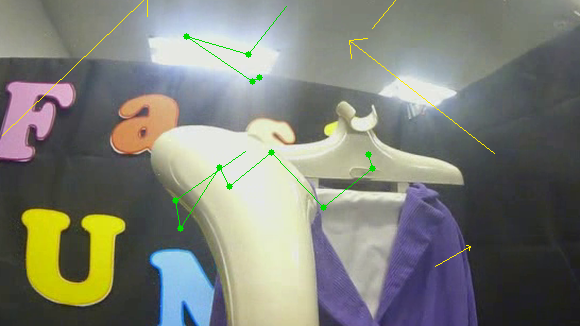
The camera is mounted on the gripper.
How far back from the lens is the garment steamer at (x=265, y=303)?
Depth: 10.7cm.
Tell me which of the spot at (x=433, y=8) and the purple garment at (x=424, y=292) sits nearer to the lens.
Pretty sure it's the purple garment at (x=424, y=292).
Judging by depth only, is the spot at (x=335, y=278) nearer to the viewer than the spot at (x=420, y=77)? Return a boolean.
True
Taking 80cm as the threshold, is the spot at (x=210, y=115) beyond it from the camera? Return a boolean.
True
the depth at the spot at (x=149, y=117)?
It's about 102.5cm away.
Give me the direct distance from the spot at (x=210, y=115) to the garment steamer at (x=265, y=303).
Best guess: 105.4cm.
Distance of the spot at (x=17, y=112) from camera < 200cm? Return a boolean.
True
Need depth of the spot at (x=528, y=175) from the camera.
Roughly 77.6cm from the viewpoint.
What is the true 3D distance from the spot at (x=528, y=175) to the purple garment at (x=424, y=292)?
Straight line: 61.0cm.
